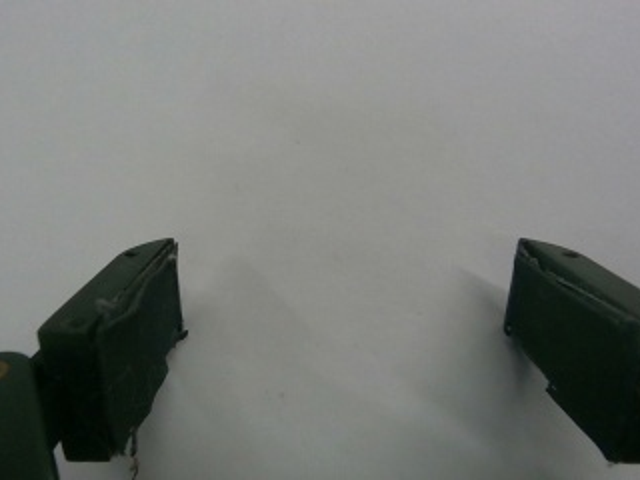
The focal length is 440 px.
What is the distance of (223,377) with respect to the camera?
0.325 feet

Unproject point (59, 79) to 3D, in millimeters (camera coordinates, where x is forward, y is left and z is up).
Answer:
(142, 87, 54)

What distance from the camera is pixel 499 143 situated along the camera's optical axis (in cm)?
13.4

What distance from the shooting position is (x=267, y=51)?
15.1 centimetres

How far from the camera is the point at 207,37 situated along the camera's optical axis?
0.153 metres

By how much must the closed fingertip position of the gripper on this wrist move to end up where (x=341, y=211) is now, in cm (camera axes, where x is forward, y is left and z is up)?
(0.8, 0.0, 1.4)

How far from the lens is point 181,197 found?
0.121 metres

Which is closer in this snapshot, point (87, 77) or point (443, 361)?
point (443, 361)

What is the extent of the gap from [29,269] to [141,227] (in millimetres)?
30

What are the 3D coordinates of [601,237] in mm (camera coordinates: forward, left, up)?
(120, -76, 1)

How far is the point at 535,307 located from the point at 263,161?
8.2 cm

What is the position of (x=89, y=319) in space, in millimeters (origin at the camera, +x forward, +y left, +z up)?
(58, 31, -11)

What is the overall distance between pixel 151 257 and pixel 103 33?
11.9 centimetres

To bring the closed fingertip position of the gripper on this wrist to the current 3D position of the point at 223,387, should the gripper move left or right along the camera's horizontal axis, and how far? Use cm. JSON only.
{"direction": "left", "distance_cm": 2.8}

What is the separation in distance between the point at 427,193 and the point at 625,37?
106mm

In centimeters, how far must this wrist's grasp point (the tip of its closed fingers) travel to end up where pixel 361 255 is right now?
0.6

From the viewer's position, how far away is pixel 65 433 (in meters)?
0.059

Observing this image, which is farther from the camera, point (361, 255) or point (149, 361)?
point (361, 255)

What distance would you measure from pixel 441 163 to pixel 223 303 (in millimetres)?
75

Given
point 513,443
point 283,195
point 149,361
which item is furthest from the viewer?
point 283,195

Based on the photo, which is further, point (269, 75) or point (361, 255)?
point (269, 75)

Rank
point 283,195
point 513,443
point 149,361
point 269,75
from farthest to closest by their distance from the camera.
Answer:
point 269,75
point 283,195
point 513,443
point 149,361

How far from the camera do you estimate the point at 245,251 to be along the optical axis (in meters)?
0.114

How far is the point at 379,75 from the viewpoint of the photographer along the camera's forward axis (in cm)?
14.7

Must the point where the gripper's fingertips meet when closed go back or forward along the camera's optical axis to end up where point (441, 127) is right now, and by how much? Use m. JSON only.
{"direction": "forward", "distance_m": 0.024}

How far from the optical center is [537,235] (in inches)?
4.69

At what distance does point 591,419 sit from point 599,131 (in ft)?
0.336
